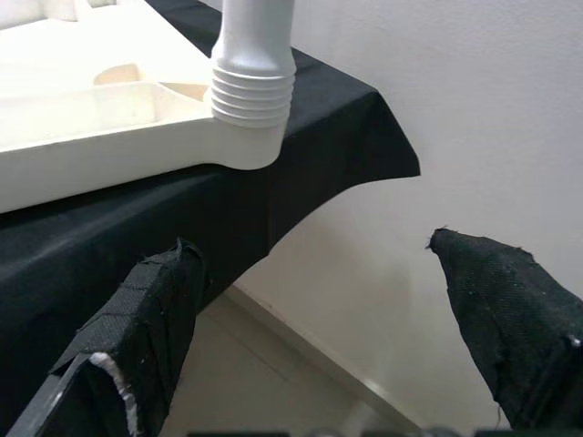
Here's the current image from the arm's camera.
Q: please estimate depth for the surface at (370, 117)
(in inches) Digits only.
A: 15.1
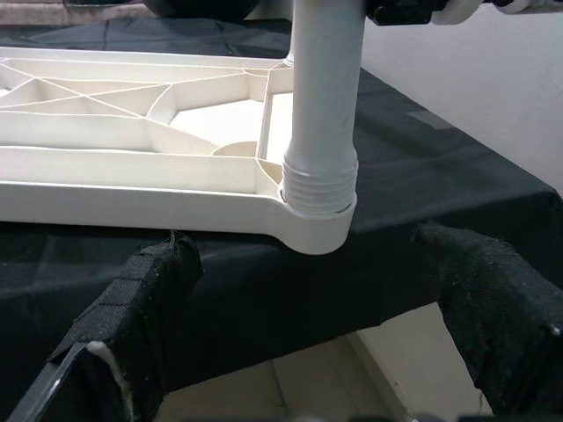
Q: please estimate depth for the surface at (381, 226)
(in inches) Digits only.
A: 10.4
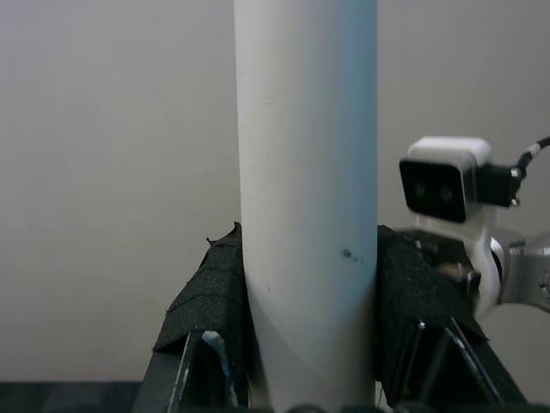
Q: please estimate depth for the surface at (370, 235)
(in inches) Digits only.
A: 2.9
